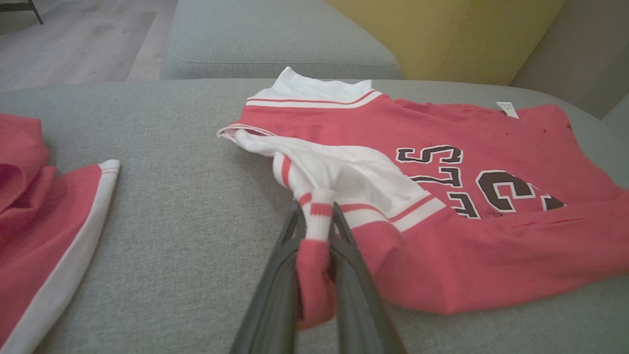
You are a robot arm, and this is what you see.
Which one is more in the foreground, the spot at pixel (124, 327) or the spot at pixel (393, 65)?
[A] the spot at pixel (124, 327)
[B] the spot at pixel (393, 65)
A
Which one is more in the foreground, the spot at pixel (103, 309) or the spot at pixel (216, 178)?
[A] the spot at pixel (216, 178)
[B] the spot at pixel (103, 309)
B
Which one is more in the foreground, the spot at pixel (258, 81) or the spot at pixel (391, 131)?
[A] the spot at pixel (258, 81)
[B] the spot at pixel (391, 131)
B
What's the distance from my viewpoint to the spot at pixel (316, 31)?
[A] 55.8 cm
[B] 25.4 cm
A
What's the straight distance from the spot at pixel (216, 178) over to the spot at pixel (103, 309)?
[A] 19.3 cm
[B] 10.3 cm
[C] 5.5 cm
B
